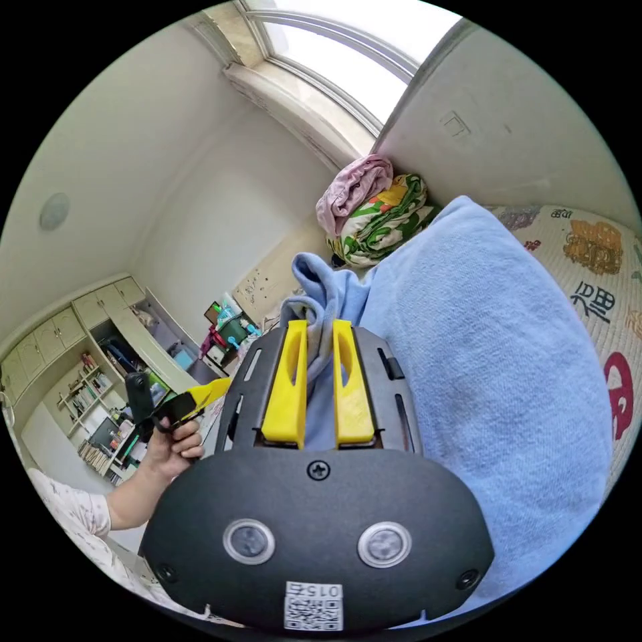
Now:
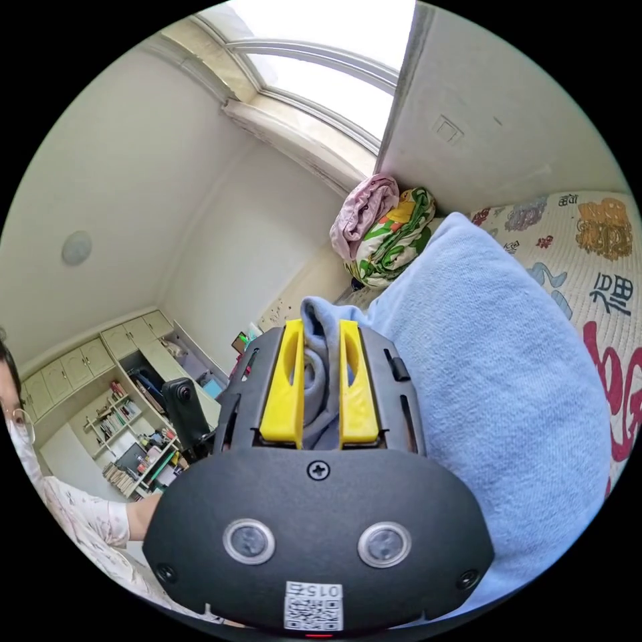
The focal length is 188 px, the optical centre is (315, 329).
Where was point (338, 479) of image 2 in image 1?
on the gripper
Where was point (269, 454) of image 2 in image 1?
on the gripper
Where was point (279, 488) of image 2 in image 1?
on the gripper
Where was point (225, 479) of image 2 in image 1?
on the gripper
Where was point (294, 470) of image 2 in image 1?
on the gripper
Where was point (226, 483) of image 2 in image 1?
on the gripper
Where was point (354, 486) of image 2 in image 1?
on the gripper
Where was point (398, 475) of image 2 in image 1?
on the gripper
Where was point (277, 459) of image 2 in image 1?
on the gripper
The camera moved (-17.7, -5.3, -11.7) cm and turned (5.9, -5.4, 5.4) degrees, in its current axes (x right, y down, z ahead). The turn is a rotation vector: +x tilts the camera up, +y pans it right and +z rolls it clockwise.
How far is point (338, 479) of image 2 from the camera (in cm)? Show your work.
Match in image 1: it moves with the camera, so can't triangulate
Depth by eye: about 4.2 cm
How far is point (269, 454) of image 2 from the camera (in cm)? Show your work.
Match in image 1: it moves with the camera, so can't triangulate
Depth by eye: about 4.8 cm
